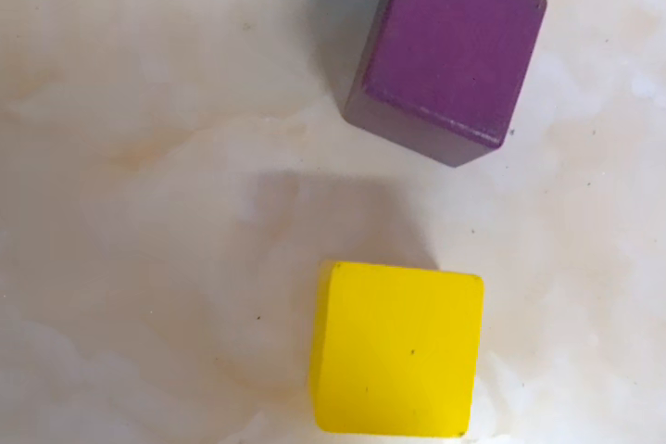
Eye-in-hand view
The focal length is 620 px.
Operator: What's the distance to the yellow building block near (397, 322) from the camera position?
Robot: The depth is 11.7cm.
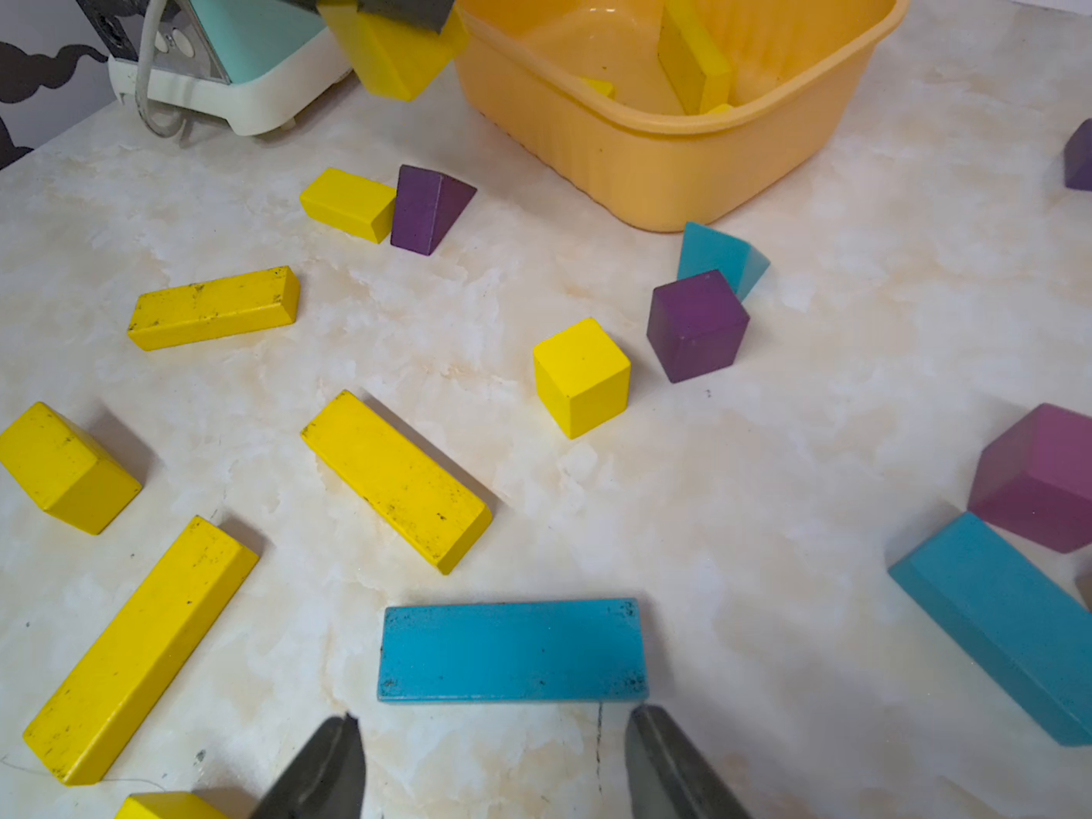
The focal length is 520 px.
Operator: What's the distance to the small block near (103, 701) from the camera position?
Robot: The depth is 19.0cm.
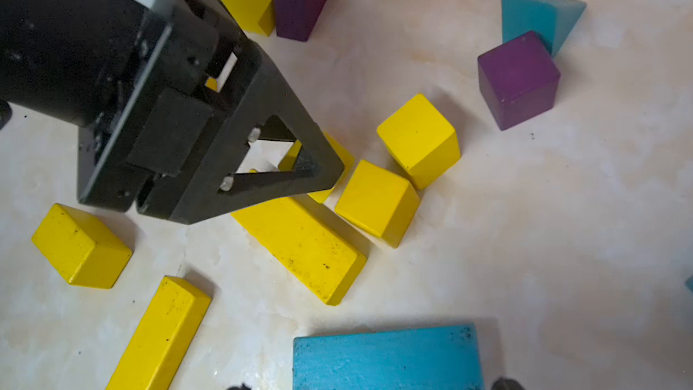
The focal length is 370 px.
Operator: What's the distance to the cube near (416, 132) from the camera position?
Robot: The depth is 18.8cm.
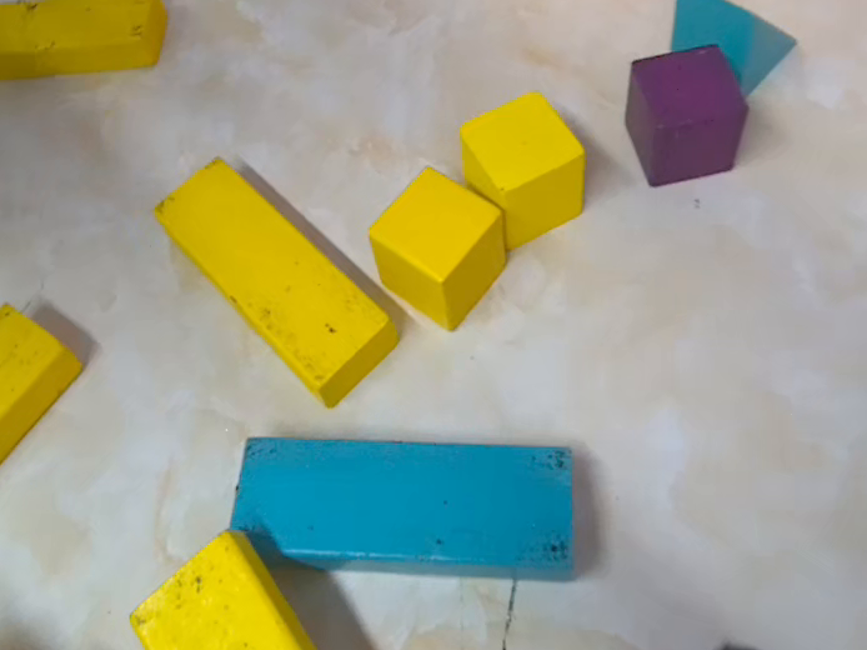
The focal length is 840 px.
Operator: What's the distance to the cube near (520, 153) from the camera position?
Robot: The depth is 26.1cm.
